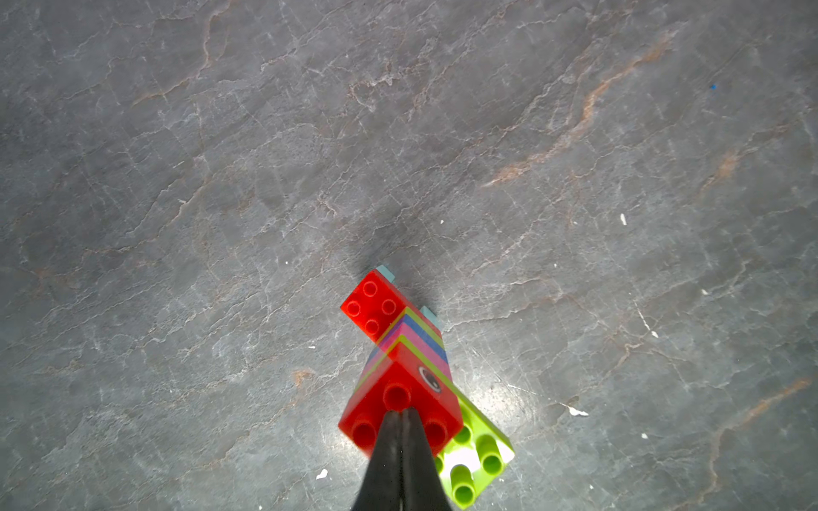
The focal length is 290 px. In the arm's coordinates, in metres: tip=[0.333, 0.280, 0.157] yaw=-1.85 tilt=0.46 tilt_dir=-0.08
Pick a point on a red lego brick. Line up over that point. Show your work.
Red lego brick: at (376, 302)
Where the gripper would land: (419, 317)
Error right in the picture ~ -0.027 m
Error up in the picture ~ 0.020 m
Picture right, in the arm's axes = (cos(yaw), sin(yaw)) = (cos(-1.85), sin(-1.85)) = (-0.276, -0.961)
Picture up, in the arm's axes = (-sin(yaw), cos(yaw)) = (0.961, -0.276)
Move = error right * picture right + error up * picture up = -0.027 * (-0.276, -0.961) + 0.020 * (0.961, -0.276) = (0.027, 0.020) m
New position = tip + move = (0.333, 0.280) + (0.027, 0.020) = (0.360, 0.300) m
Length of the move = sqrt(0.027**2 + 0.020**2) = 0.034 m
Lined up to begin with (within 0.02 m)? 0.034 >= 0.02, so no
